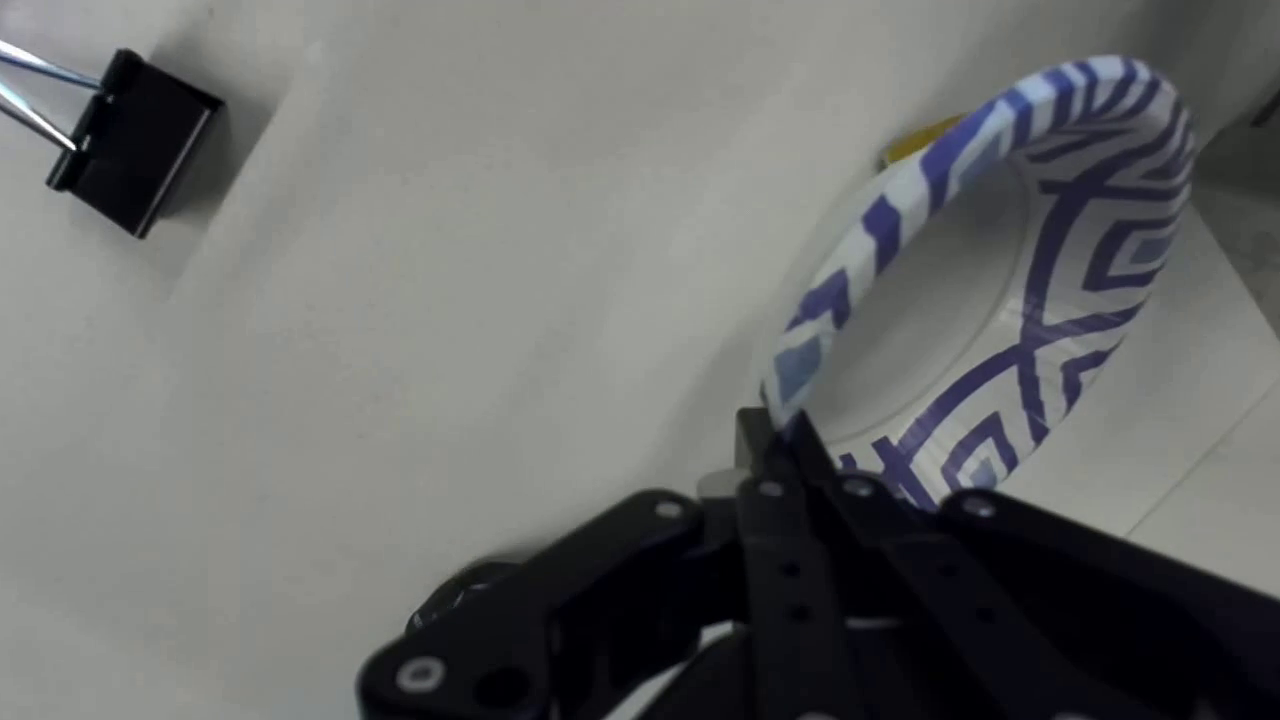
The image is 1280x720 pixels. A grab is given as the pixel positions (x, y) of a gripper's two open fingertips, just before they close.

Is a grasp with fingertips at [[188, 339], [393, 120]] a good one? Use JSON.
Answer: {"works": false, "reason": "misses"}

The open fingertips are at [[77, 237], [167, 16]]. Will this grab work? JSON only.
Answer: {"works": true}

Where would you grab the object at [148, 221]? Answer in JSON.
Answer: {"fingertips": [[11, 65], [244, 196]]}

